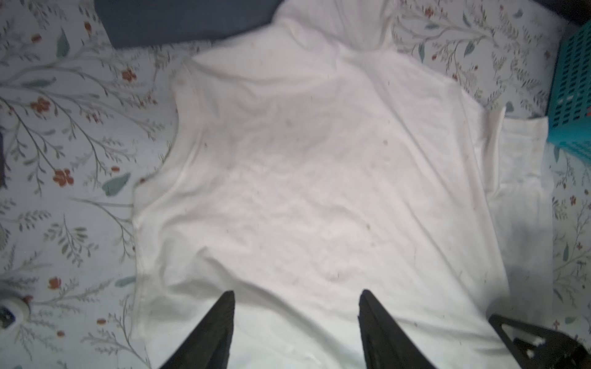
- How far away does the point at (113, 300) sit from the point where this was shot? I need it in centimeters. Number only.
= 22.8
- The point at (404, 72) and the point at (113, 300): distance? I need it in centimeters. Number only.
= 47.3
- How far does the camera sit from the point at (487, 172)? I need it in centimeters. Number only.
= 34.4
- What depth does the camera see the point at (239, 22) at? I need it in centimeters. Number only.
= 24.6
